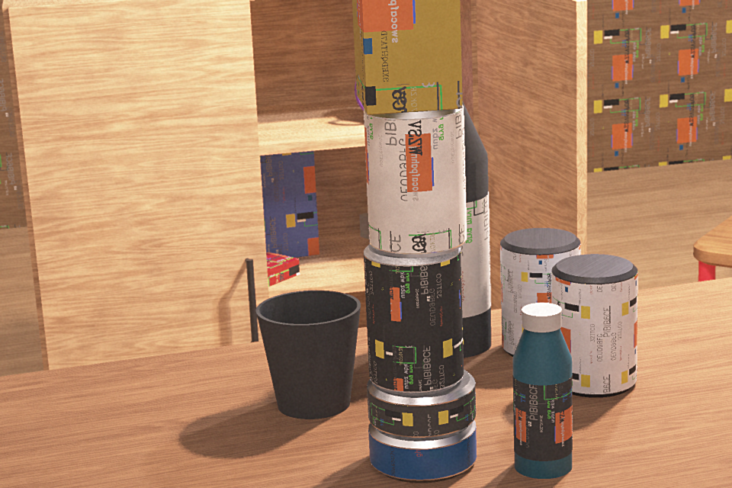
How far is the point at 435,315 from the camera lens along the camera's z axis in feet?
3.676

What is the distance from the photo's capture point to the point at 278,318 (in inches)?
51.80

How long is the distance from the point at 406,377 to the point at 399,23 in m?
0.268

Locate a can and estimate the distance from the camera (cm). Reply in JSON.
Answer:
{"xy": [598, 321], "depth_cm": 127.3}

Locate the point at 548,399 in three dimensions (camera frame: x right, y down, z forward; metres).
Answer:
(0.138, 0.118, 1.132)

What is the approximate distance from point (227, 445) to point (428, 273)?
25.1 centimetres

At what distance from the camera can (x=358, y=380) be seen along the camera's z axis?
4.458 feet

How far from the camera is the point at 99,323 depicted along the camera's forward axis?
222.9cm

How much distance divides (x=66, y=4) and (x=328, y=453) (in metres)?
1.083

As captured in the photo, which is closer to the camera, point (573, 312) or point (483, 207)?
point (573, 312)

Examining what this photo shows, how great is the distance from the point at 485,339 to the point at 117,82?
919 mm

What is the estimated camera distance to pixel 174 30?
2.131 m

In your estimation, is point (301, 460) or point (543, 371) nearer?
point (543, 371)

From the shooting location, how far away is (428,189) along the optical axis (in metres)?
1.090

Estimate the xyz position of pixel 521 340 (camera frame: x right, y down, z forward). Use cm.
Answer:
(11.8, 7.3, 113.9)

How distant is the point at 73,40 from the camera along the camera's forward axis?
2.106 meters

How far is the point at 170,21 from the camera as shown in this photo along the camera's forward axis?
212.6cm

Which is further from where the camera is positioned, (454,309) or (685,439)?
(685,439)
